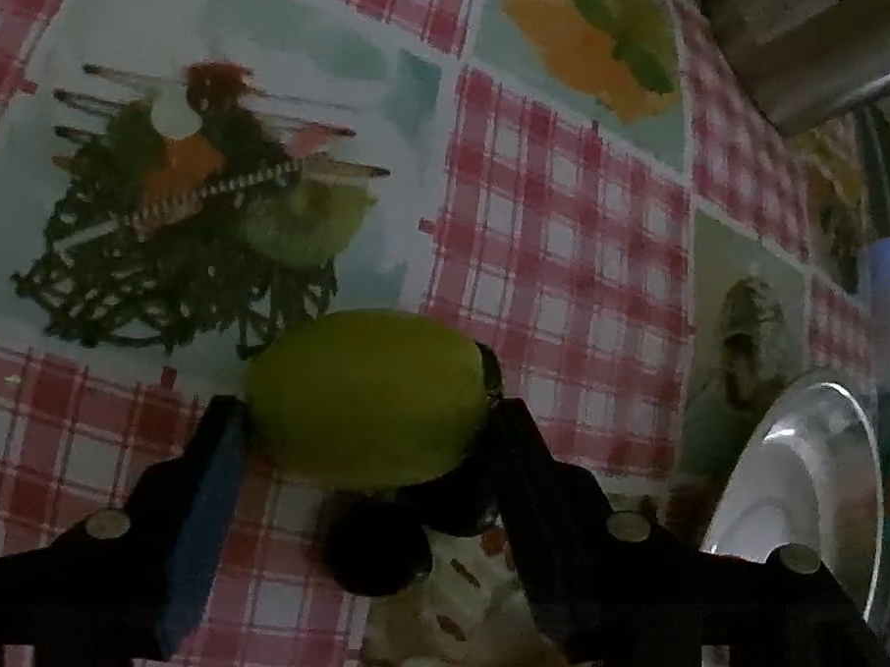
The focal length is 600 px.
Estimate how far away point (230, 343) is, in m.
0.146
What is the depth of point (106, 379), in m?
0.132
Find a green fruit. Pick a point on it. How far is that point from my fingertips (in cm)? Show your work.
Where the fingertips would meet: pixel (358, 407), depth ≈ 13.1 cm
Green fruit: pixel (374, 399), depth ≈ 11.4 cm
Forward = object depth - fingertip depth = 11.4 - 13.1 = -1.7 cm
Right of the fingertips ≈ 0.3 cm
Down from the fingertips ≈ -0.6 cm
Straight-line distance = √(forward² + right² + down²) = √((-1.7)² + 0.3² + (-0.6)²) = 1.8 cm
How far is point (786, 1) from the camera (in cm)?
24.4
